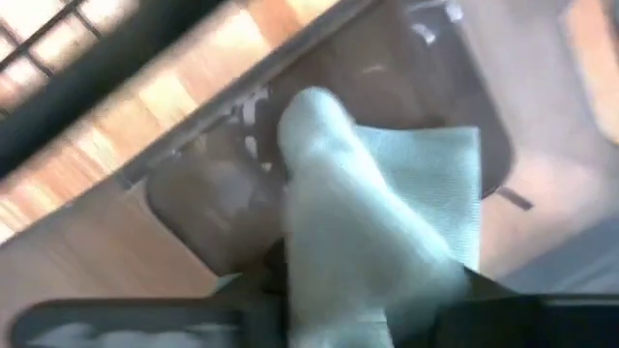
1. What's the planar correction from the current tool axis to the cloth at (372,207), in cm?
right 0.6cm and up 1.6cm
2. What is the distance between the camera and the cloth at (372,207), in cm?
9.0cm
